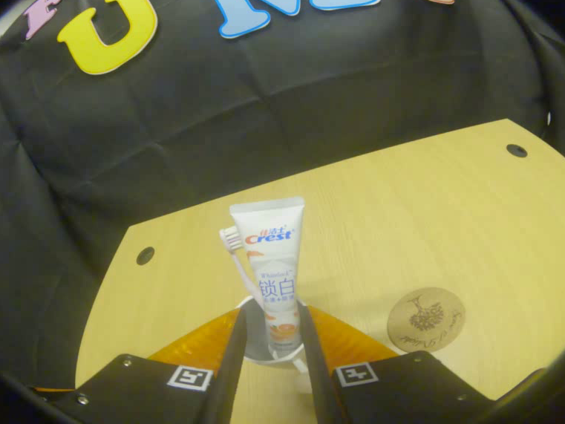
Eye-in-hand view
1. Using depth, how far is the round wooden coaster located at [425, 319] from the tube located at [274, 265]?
19.7 cm
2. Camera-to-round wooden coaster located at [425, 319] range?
20.2 cm
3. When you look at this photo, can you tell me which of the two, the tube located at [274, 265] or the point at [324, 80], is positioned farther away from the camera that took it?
the point at [324, 80]
